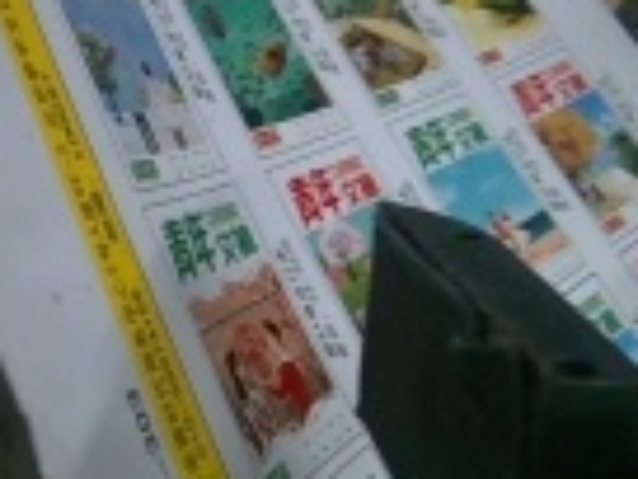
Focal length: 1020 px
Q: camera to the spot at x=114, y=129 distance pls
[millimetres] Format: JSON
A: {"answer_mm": 135}
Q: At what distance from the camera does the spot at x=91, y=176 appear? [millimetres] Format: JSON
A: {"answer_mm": 125}
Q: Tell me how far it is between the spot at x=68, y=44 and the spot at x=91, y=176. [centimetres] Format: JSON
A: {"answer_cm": 2.0}
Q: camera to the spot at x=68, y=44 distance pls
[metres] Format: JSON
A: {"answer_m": 0.133}
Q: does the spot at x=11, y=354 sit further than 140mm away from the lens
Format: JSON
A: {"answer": false}
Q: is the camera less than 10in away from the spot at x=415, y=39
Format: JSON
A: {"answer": true}
